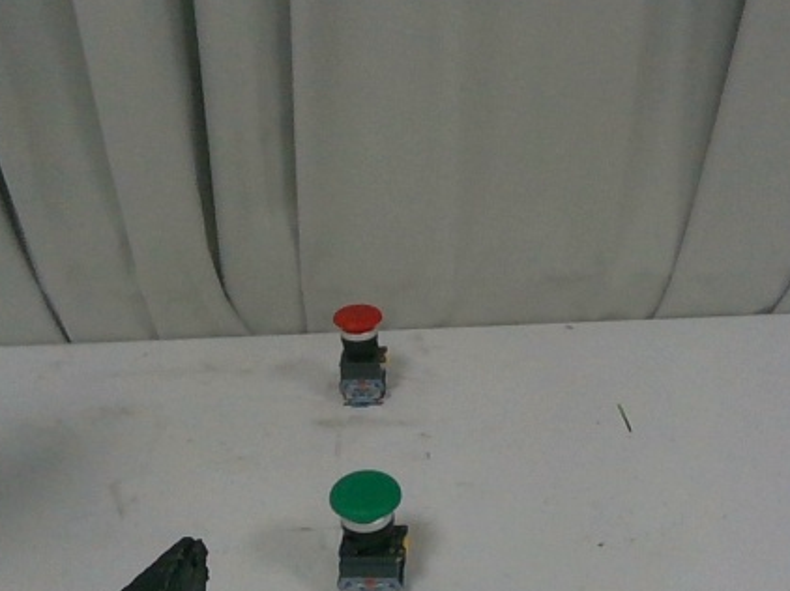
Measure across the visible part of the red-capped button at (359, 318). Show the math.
Real size ≈ 3.6 cm
Edges: (334, 318), (380, 318)
Apparent size = 380 − 334 = 46 px
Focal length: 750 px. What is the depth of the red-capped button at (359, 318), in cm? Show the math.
Distance from the camera = focal length × real size ÷ apparent size = 750 × 3.6 ÷ 46 = 58.7 cm
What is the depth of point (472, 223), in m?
0.648
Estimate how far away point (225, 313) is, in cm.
69.5
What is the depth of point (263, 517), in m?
0.496
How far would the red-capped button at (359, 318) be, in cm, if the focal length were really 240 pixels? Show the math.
Distance from the camera = focal length × real size ÷ apparent size = 240 × 3.6 ÷ 46 = 18.8 cm
